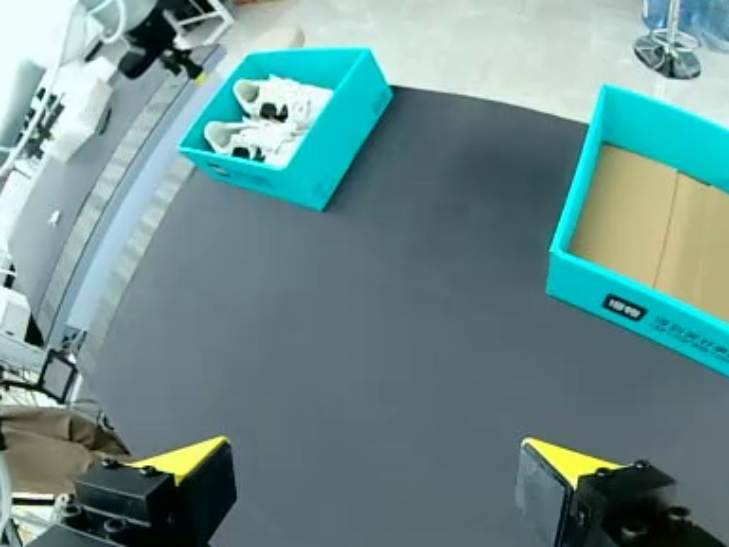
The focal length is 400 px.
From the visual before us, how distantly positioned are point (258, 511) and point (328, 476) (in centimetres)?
15.7

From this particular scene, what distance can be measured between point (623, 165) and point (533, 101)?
1253mm

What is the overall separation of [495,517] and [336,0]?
127.83 inches

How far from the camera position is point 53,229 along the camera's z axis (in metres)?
1.354

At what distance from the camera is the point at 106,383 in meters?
0.839

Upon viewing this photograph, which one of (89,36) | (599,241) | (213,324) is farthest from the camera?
(89,36)

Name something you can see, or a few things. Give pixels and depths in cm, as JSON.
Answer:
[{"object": "sneakers", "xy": [269, 110], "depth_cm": 80.8}]

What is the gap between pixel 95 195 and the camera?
1.241 metres

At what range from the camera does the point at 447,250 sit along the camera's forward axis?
2.000 feet

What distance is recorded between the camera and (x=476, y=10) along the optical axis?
6.416 feet

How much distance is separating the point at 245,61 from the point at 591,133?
2.567 feet

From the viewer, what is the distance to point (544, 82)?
5.234 ft

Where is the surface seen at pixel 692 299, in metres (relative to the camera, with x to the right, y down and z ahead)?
(0.467, 0.028, 0.427)

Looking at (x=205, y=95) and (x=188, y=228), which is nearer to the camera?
(x=188, y=228)

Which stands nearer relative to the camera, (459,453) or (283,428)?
(459,453)

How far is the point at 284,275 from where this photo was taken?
2.348 ft

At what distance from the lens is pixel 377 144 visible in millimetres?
744

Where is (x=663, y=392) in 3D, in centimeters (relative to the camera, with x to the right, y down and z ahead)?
(40.4, 15.4, 40.9)
